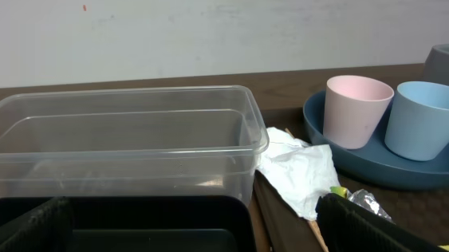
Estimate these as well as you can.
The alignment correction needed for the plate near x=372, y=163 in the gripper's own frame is 0.192 metres right and 0.095 metres down.
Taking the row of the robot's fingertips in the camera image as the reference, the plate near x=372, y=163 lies above it.
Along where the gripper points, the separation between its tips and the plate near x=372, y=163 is 0.158 metres.
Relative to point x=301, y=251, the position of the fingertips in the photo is higher.
